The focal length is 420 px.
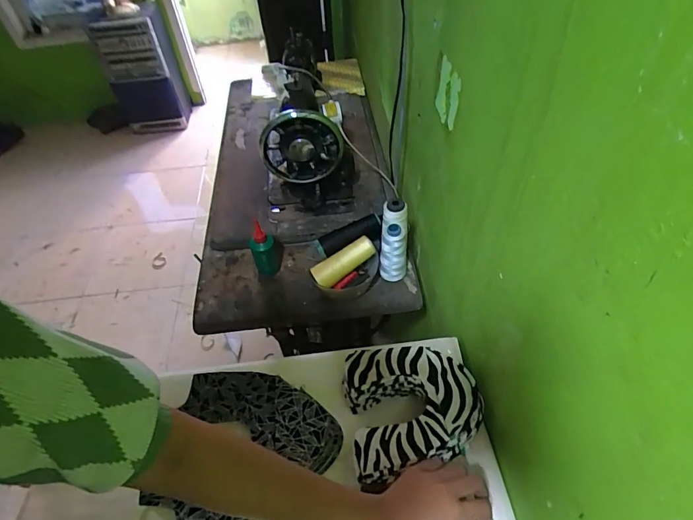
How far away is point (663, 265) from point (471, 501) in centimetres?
32.4

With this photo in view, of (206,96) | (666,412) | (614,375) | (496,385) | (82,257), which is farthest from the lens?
(206,96)

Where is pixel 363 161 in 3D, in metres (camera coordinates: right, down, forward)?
(0.036, -0.202, 0.855)

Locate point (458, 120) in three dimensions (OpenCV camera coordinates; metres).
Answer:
(0.151, -0.189, 0.564)

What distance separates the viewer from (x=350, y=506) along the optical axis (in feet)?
1.341

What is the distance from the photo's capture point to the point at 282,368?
2.038 feet

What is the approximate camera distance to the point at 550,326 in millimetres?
365

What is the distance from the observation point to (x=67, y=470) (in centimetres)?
26.9

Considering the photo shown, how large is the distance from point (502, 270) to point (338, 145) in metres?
0.388

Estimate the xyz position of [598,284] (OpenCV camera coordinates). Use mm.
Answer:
(176, 17, 291)

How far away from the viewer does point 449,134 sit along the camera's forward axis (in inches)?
23.69

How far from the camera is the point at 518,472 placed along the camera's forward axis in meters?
0.460

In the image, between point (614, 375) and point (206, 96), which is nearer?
point (614, 375)

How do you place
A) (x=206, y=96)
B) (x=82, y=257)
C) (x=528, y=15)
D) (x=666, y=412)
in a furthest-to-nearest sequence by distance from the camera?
1. (x=206, y=96)
2. (x=82, y=257)
3. (x=528, y=15)
4. (x=666, y=412)

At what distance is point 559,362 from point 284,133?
52.7cm

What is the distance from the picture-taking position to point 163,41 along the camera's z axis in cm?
199.6

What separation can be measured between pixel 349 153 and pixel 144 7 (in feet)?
5.378

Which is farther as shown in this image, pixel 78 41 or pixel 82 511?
pixel 78 41

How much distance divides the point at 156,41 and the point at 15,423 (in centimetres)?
214.0

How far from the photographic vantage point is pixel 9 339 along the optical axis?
233 millimetres

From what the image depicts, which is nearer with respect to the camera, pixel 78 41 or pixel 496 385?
pixel 496 385

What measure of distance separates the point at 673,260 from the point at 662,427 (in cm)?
10.1

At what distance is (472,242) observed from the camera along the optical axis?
56.7 centimetres
